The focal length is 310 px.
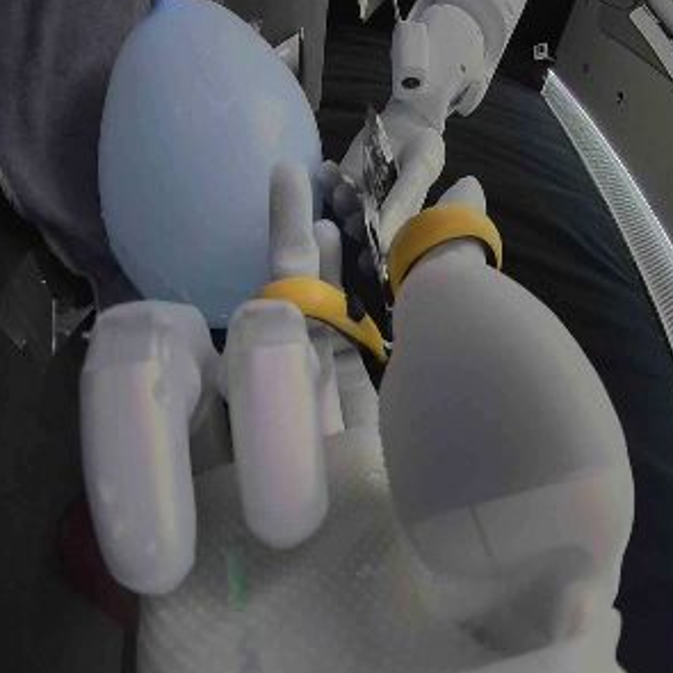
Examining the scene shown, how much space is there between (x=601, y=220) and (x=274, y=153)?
1.942 metres

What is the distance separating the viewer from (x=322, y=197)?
0.198 meters

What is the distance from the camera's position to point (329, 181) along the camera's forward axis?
0.192 meters

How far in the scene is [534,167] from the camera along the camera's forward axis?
1395 millimetres

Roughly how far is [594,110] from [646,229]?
0.954m

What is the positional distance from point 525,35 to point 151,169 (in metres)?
3.184

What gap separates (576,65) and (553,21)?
19.09 inches

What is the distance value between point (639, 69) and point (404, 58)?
2.192 meters

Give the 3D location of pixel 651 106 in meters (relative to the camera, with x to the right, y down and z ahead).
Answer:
(1.734, -1.004, 0.894)

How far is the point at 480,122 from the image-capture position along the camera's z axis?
1.530 metres

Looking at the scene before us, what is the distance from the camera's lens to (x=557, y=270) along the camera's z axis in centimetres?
103.7

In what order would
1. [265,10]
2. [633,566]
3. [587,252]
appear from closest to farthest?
[265,10] → [633,566] → [587,252]

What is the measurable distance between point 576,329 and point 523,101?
1954 mm

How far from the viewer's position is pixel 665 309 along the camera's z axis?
0.911 m

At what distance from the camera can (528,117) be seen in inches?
68.70

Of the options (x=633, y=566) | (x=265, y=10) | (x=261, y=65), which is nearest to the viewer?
(x=261, y=65)

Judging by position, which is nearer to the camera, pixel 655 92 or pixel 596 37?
pixel 655 92

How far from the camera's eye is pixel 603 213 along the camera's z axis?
1.303 metres

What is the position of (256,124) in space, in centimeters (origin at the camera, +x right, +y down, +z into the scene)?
(-4.8, -9.1, 15.3)

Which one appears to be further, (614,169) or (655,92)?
(614,169)

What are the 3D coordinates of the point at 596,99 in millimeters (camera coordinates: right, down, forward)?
(1800, -1324, 1360)

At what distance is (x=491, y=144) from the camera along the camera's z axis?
4.647ft

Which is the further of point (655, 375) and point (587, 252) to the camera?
point (587, 252)
